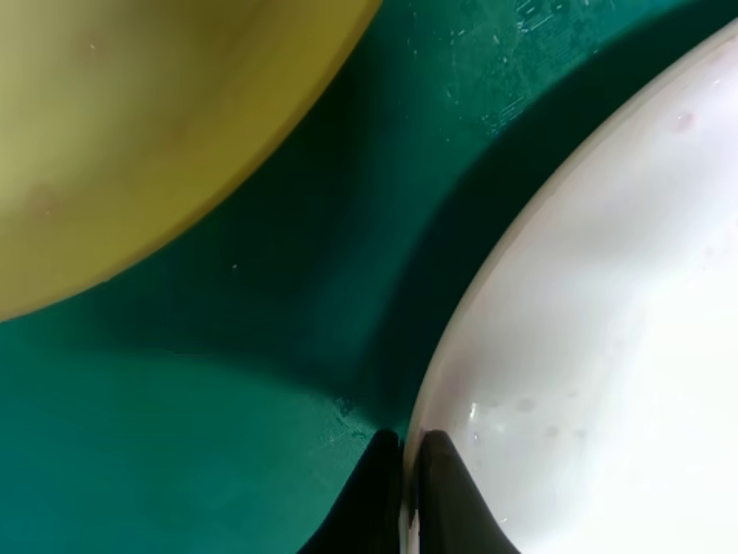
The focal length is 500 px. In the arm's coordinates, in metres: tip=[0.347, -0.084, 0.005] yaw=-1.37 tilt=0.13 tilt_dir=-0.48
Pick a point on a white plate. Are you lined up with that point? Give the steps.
White plate: pixel (661, 387)
Going straight down, the gripper lands at: (402, 428)
Offset right in the image ≈ 0.054 m
Offset up in the image ≈ 0.008 m
Image right, in the arm's axes = (cos(yaw), sin(yaw)) = (cos(-1.37), sin(-1.37)) = (0.199, -0.980)
Image up, in the arm's axes = (-sin(yaw), cos(yaw)) = (0.980, 0.199)
Move = offset right * image right + offset up * image up = 0.054 * (0.199, -0.980) + 0.008 * (0.980, 0.199) = (0.019, -0.051) m
Goal = tip + move = (0.347, -0.084) + (0.019, -0.051) = (0.366, -0.135) m
Length of the move = sqrt(0.019^2 + (-0.051)^2) = 0.054 m
Lined up (within 0.02 m)? 0.054 >= 0.02, so no
